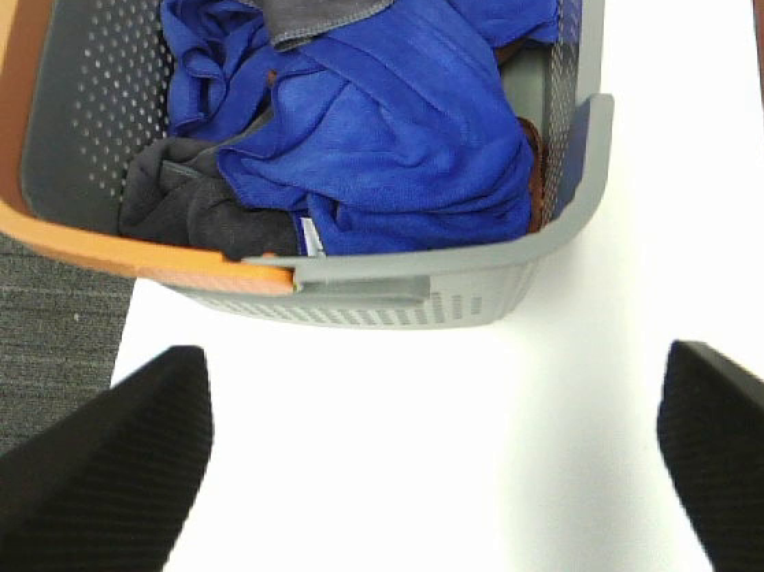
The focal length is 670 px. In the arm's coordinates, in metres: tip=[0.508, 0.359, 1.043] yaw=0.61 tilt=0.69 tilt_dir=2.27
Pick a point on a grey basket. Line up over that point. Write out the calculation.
Grey basket: pixel (104, 69)
Going straight down, the gripper lands at: (461, 428)
Offset right in the image ≈ -0.192 m
Offset up in the image ≈ 0.184 m
Image right, in the arm's axes = (cos(yaw), sin(yaw)) = (cos(0.61), sin(0.61)) = (0.820, 0.573)
Image up, in the arm's axes = (-sin(yaw), cos(yaw)) = (-0.573, 0.820)
Move = offset right × image right + offset up × image up = -0.192 × (0.820, 0.573) + 0.184 × (-0.573, 0.820) = (-0.263, 0.041) m
Target = tip + move = (0.508, 0.359) + (-0.263, 0.041) = (0.245, 0.400) m
Length of the move = √((-0.263)² + 0.041²) = 0.266 m
Lined up to begin with (within 0.02 m)? 0.266 ≥ 0.02, so no
